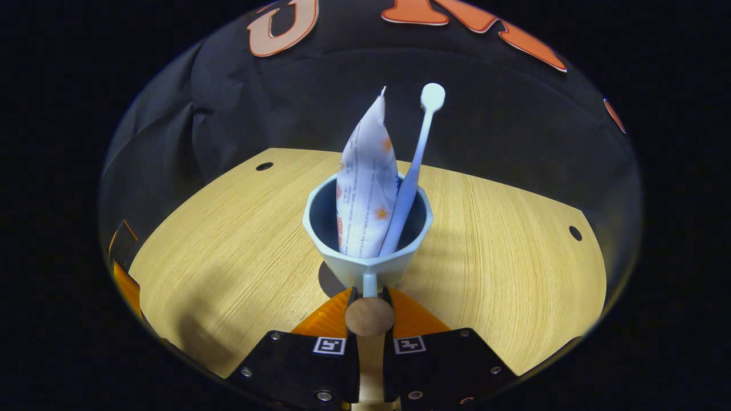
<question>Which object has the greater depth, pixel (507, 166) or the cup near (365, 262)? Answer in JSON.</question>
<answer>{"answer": "pixel (507, 166)"}</answer>
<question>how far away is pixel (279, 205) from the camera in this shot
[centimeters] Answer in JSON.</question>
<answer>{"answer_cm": 31.2}</answer>
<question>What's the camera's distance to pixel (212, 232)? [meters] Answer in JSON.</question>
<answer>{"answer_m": 0.257}</answer>
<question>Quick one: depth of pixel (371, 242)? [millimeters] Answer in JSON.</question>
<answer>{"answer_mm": 116}</answer>
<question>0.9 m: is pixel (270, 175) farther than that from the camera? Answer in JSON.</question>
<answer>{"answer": false}</answer>
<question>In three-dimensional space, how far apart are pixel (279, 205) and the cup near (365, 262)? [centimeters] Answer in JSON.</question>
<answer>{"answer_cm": 26.7}</answer>
